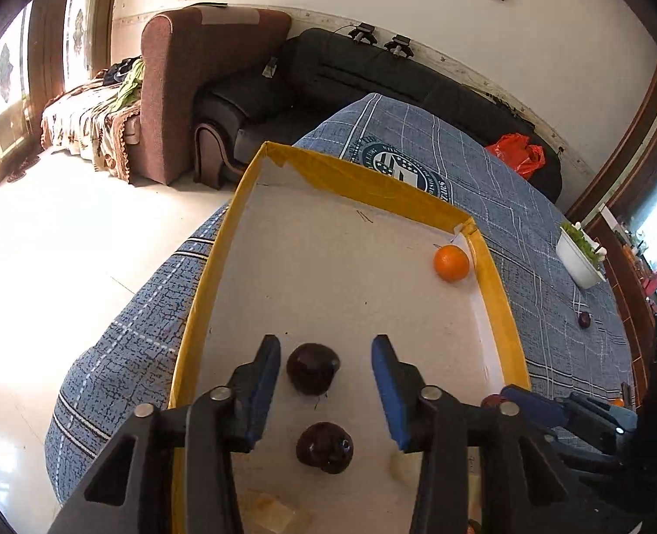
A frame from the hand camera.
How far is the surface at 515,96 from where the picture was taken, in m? 1.101 m
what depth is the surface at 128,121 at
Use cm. 88.3 cm
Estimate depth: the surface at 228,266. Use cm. 16.2 cm
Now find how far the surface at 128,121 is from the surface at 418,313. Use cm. 145.3 cm
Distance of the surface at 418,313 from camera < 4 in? No
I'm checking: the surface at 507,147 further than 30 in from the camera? Yes
